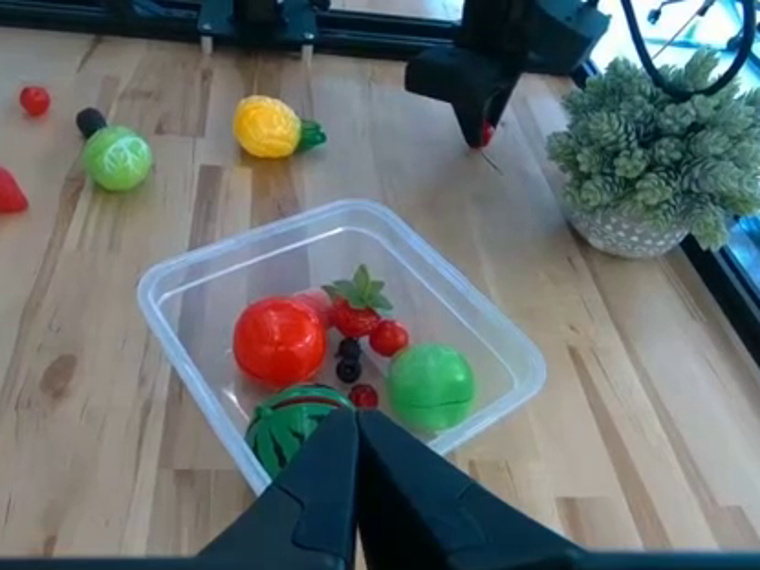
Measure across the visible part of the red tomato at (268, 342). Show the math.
True size ~ 5.2 cm
Edges: (233, 342), (325, 342)
Apparent size = 325 - 233 = 92 px
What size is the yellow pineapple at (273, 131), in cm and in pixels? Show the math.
True size ~ 6.8 cm
Edges: (237, 113), (307, 148)
Apparent size = sqrt((307 - 237)**2 + (148 - 113)**2) = 78 px
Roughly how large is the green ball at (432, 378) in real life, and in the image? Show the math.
True size ~ 4.7 cm
Edges: (432, 343), (432, 429)
Apparent size = 429 - 343 = 86 px
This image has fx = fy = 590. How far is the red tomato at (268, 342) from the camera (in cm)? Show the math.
Distance = focal length * true size / apparent size = 590 * 5.2 / 92 = 33.3 cm
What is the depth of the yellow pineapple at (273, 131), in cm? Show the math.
Distance = focal length * true size / apparent size = 590 * 6.8 / 78 = 51.4 cm
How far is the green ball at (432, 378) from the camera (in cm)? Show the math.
Distance = focal length * true size / apparent size = 590 * 4.7 / 86 = 32.2 cm
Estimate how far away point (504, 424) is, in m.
0.371
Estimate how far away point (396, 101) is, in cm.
61.4
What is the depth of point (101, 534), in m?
0.298
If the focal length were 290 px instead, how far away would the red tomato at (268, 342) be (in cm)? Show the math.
Distance = focal length * true size / apparent size = 290 * 5.2 / 92 = 16.4 cm
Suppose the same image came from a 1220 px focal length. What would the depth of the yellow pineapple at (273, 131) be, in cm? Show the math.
Distance = focal length * true size / apparent size = 1220 * 6.8 / 78 = 106.4 cm
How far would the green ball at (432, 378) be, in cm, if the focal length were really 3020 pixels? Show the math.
Distance = focal length * true size / apparent size = 3020 * 4.7 / 86 = 165.0 cm
